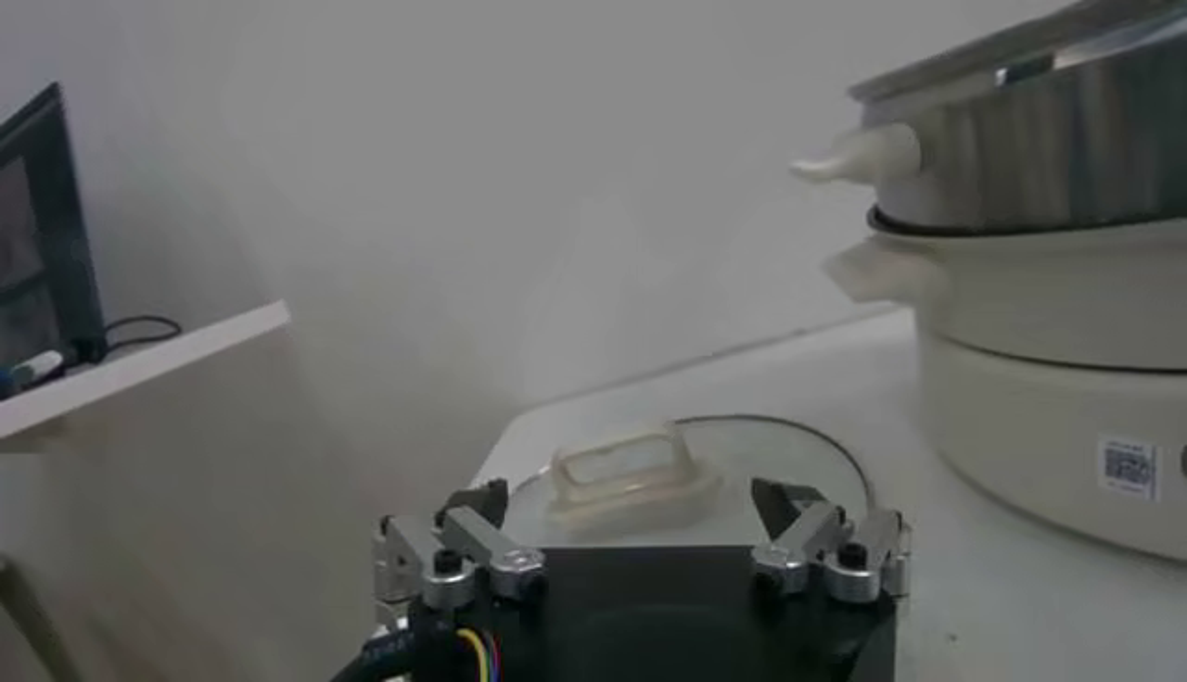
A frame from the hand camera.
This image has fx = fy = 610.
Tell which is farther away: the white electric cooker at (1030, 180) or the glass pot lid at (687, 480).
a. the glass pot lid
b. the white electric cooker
a. the glass pot lid
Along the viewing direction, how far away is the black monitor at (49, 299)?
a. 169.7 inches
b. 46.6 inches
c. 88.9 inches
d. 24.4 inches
d. 24.4 inches
